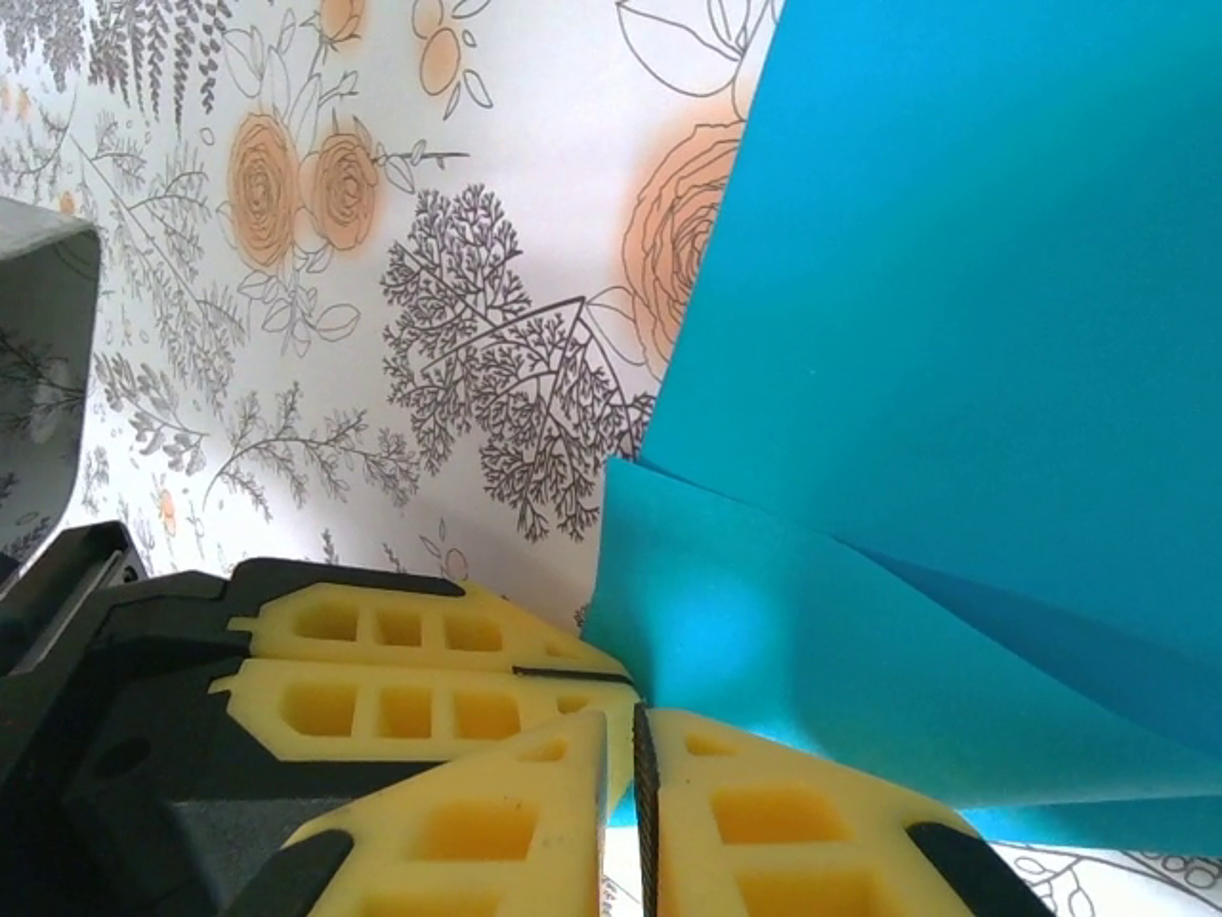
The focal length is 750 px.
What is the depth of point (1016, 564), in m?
0.09
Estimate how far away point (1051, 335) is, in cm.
8.4
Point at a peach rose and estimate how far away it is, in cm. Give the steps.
Location: (680, 195)
Edges: (636, 329), (704, 124)
Apparent size = sqrt((704 - 636)^2 + (329 - 124)^2) = 216 px
True size: about 3.2 cm
Depth = focal length * true size / apparent size = 750 * 3.2 / 216 = 11.1 cm
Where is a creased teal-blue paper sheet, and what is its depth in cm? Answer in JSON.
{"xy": [913, 526], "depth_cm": 9.5}
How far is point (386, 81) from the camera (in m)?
0.16
